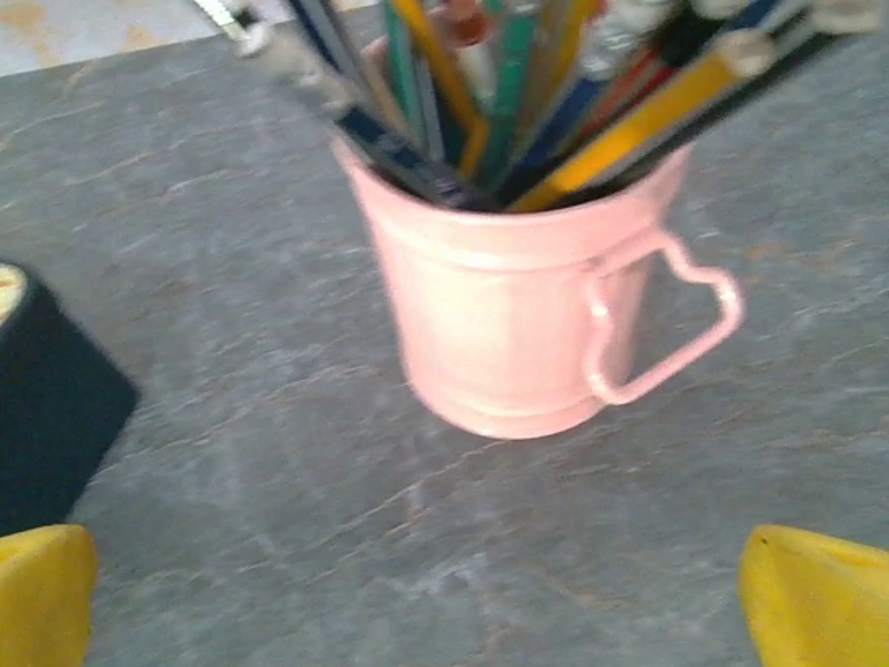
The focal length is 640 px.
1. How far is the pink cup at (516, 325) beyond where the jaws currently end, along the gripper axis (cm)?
Around 8.7 cm forward.
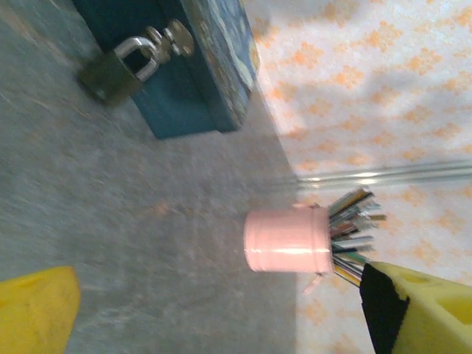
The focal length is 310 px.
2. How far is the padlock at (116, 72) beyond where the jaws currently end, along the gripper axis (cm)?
Around 13.6 cm forward.
